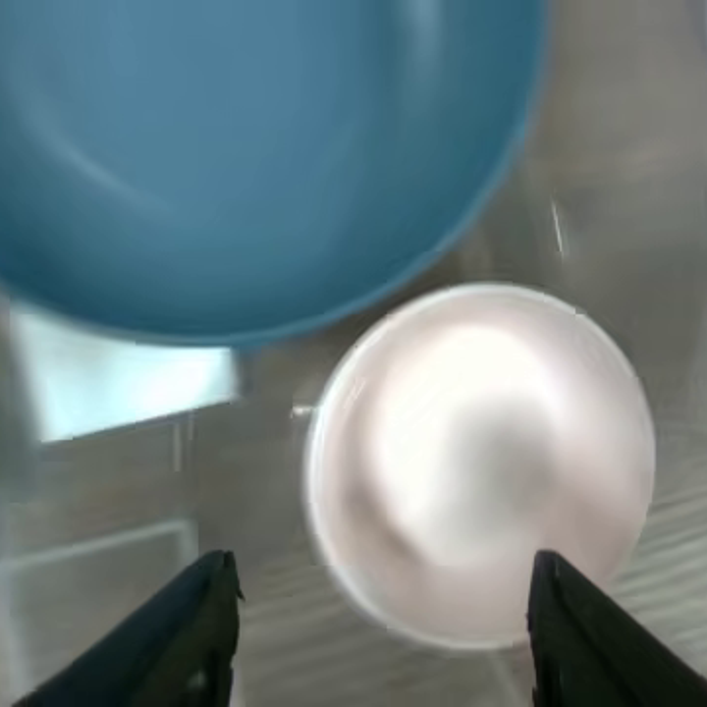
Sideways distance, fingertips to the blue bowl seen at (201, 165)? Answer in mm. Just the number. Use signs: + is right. -69
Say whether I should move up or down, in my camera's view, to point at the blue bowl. up
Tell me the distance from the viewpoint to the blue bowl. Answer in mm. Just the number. 233
